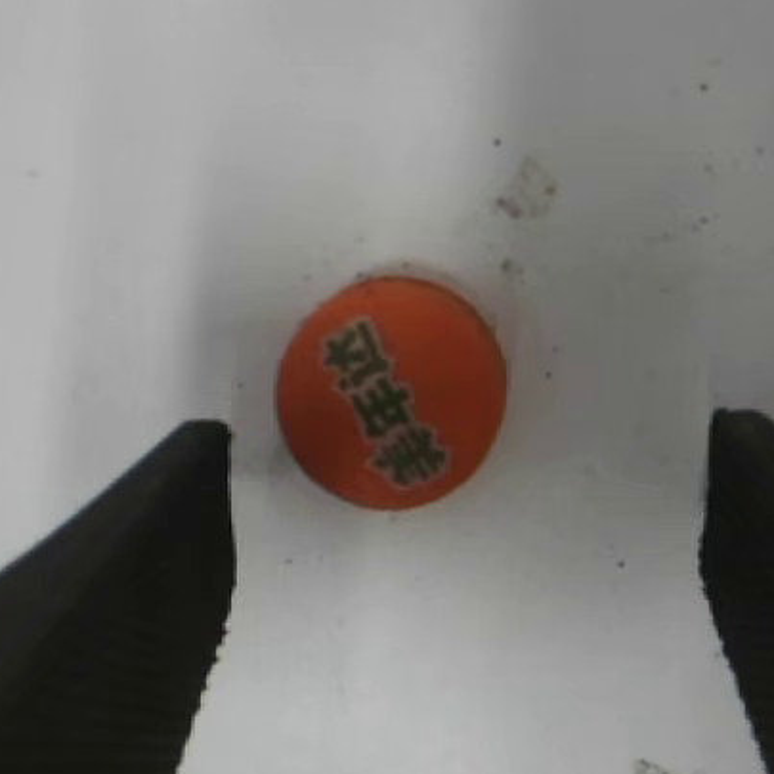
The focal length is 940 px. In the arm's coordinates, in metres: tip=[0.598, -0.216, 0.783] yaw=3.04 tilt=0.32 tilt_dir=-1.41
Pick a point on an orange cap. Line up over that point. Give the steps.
Orange cap: pixel (390, 390)
Going straight down, the gripper lands at: (471, 490)
Gap right in the image ≈ -0.009 m
Gap up in the image ≈ 0.014 m
Image right, in the arm's axes = (cos(yaw), sin(yaw)) = (cos(3.04), sin(3.04)) = (-0.995, 0.101)
Image up, in the arm's axes = (-sin(yaw), cos(yaw)) = (-0.101, -0.995)
Move = gap right × image right + gap up × image up = -0.009 × (-0.995, 0.101) + 0.014 × (-0.101, -0.995) = (0.008, -0.015) m
New position = tip + move = (0.598, -0.216) + (0.008, -0.015) = (0.606, -0.231) m
Length of the move = √(0.008² + (-0.015)²) = 0.017 m
Lined up before the move (within 0.02 m)? 0.017 < 0.02, so yes
